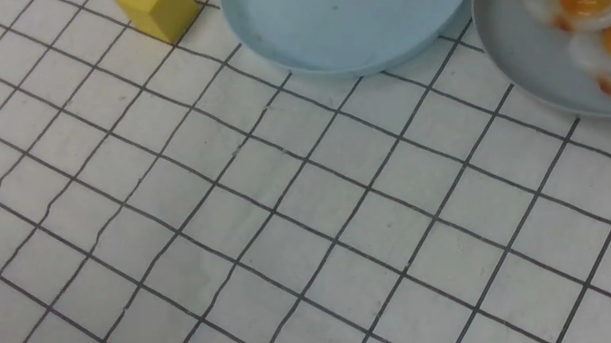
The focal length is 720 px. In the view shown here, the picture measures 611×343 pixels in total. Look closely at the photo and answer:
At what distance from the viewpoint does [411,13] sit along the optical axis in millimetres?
502

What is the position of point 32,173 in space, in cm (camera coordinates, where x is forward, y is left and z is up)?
(53.5, 18.9, -0.2)

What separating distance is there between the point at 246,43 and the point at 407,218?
176 millimetres

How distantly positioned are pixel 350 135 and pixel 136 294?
16.8cm

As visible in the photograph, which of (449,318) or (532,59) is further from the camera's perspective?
(532,59)

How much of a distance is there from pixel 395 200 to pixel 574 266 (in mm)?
115

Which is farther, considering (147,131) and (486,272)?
(147,131)

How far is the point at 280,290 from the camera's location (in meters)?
0.433

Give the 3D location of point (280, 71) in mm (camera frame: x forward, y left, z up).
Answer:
(514, 16, 69)

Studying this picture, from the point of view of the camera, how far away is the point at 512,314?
38.3 centimetres

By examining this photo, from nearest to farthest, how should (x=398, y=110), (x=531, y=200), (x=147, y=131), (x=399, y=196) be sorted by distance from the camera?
(x=531, y=200) → (x=399, y=196) → (x=398, y=110) → (x=147, y=131)

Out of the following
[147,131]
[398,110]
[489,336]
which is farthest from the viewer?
[147,131]

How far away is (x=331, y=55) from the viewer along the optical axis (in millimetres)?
506

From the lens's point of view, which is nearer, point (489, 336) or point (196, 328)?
point (489, 336)

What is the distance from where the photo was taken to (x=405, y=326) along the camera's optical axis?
15.69 inches

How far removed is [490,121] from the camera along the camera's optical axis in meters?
0.446

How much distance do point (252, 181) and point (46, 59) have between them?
21.3cm

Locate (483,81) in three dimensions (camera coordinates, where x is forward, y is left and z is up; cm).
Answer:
(46.2, -11.5, 5.8)

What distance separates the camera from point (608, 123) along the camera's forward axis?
1.383 ft

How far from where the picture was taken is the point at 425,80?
0.475 meters

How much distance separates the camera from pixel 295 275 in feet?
1.427

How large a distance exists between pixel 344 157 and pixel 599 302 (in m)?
0.182

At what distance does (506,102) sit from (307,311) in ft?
0.594
